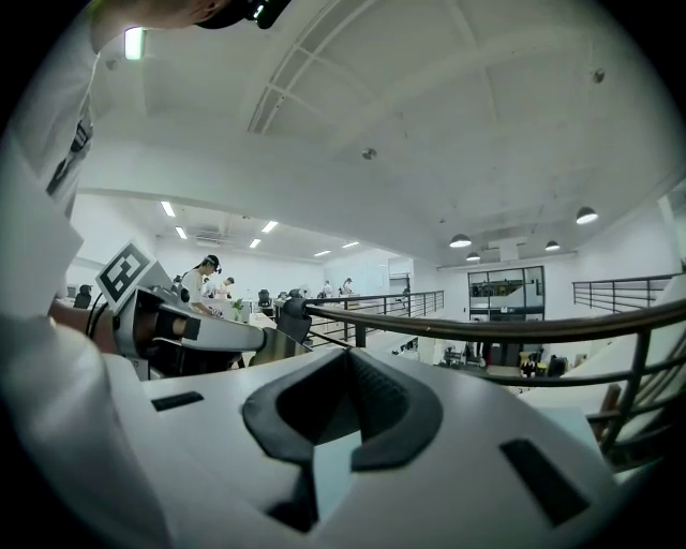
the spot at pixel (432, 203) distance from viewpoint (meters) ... 3.76
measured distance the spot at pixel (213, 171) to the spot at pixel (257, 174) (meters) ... 0.65
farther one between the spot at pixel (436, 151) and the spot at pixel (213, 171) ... spot at pixel (436, 151)
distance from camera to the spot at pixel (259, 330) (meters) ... 0.14
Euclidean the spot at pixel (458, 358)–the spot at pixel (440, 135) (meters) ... 7.39
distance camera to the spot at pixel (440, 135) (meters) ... 1.99
